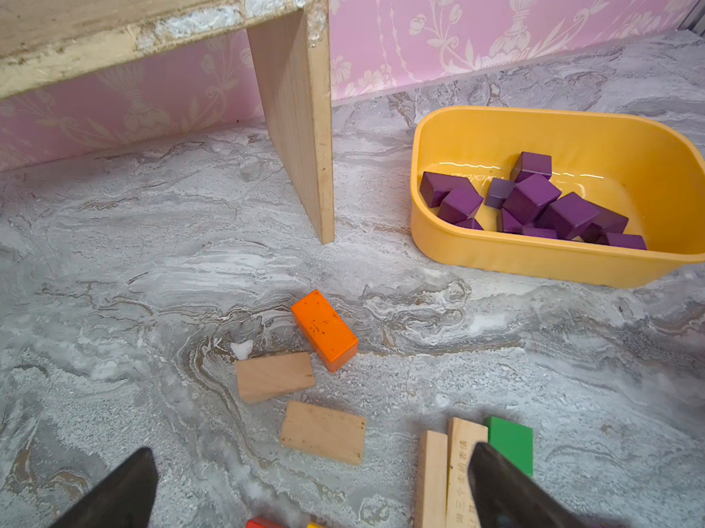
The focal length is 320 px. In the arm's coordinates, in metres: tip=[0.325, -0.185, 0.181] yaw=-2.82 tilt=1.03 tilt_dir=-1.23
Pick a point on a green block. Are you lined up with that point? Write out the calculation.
Green block: at (511, 444)
Spot straight below the gripper: (323, 479)
Error right in the image: about 0.136 m
Error up in the image: about 0.018 m
Image right, in the arm's axes = (cos(yaw), sin(yaw)) = (cos(-2.82), sin(-2.82)) = (-0.949, -0.316)
Image up, in the arm's axes = (-sin(yaw), cos(yaw)) = (0.316, -0.949)
Move = error right * image right + error up * image up = 0.136 * (-0.949, -0.316) + 0.018 * (0.316, -0.949) = (-0.123, -0.060) m
Goal = tip + move = (0.325, -0.185) + (-0.123, -0.060) = (0.202, -0.245) m
Distance to move = sqrt((-0.123)^2 + (-0.060)^2) = 0.137 m
Lined up (within 0.02 m)? 0.137 >= 0.02, so no
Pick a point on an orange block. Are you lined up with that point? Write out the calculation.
Orange block: at (323, 330)
Spot straight below the gripper: (323, 479)
Error right in the image: about 0.003 m
Error up in the image: about 0.100 m
Image right, in the arm's axes = (cos(yaw), sin(yaw)) = (cos(-2.82), sin(-2.82)) = (-0.949, -0.316)
Image up, in the arm's axes = (-sin(yaw), cos(yaw)) = (0.316, -0.949)
Move = error right * image right + error up * image up = 0.003 * (-0.949, -0.316) + 0.100 * (0.316, -0.949) = (0.029, -0.096) m
Goal = tip + move = (0.325, -0.185) + (0.029, -0.096) = (0.354, -0.281) m
Distance to move = sqrt(0.029^2 + (-0.096)^2) = 0.100 m
Lined up (within 0.02 m)? 0.100 >= 0.02, so no
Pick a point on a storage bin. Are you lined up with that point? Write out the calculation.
Storage bin: at (527, 260)
Spot straight below the gripper: (323, 479)
Error right in the image: about 0.182 m
Error up in the image: about 0.150 m
Image right, in the arm's axes = (cos(yaw), sin(yaw)) = (cos(-2.82), sin(-2.82)) = (-0.949, -0.316)
Image up, in the arm's axes = (-sin(yaw), cos(yaw)) = (0.316, -0.949)
Move = error right * image right + error up * image up = 0.182 * (-0.949, -0.316) + 0.150 * (0.316, -0.949) = (-0.125, -0.200) m
Goal = tip + move = (0.325, -0.185) + (-0.125, -0.200) = (0.200, -0.385) m
Distance to move = sqrt((-0.125)^2 + (-0.200)^2) = 0.236 m
Lined up (within 0.02 m)? 0.236 >= 0.02, so no
